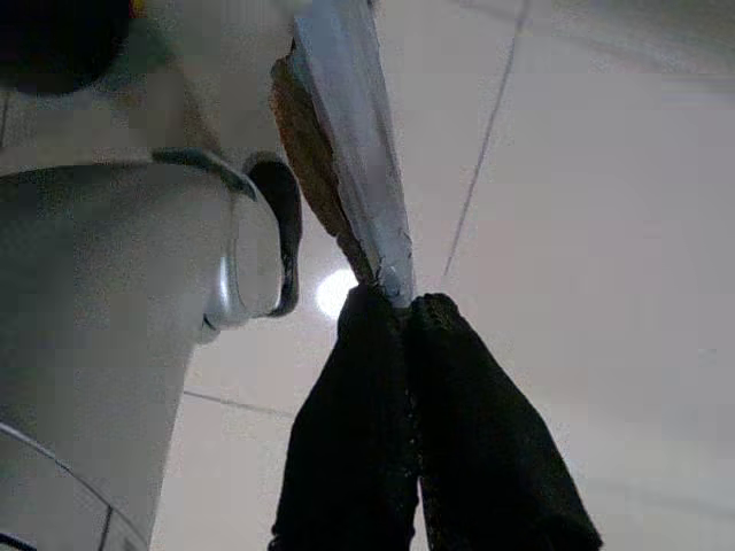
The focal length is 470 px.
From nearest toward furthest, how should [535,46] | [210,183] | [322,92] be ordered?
[322,92] → [210,183] → [535,46]

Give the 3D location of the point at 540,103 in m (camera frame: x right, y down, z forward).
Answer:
(0.212, -0.202, 0.562)

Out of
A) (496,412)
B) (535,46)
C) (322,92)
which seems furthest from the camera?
(535,46)

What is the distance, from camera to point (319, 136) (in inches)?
3.84

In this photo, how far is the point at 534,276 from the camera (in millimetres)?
610

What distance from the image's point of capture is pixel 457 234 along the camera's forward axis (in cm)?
61.2

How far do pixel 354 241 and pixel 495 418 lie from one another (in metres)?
0.049

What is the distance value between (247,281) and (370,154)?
182mm

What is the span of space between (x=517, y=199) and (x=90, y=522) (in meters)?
0.566

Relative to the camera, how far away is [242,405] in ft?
2.020

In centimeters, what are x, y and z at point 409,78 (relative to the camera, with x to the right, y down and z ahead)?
(5.4, -23.4, 56.7)

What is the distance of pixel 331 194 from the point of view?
0.329ft

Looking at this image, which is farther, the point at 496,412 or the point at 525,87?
the point at 525,87

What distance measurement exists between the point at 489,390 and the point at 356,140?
0.182 feet

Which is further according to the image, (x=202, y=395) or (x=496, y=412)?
(x=202, y=395)

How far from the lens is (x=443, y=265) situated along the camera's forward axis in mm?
619

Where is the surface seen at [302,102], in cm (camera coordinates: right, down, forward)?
(-1.3, -3.4, 9.5)

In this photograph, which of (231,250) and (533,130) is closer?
(231,250)

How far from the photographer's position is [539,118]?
22.28 inches

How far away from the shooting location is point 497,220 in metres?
0.596

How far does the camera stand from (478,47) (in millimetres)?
565

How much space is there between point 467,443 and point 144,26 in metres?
0.645
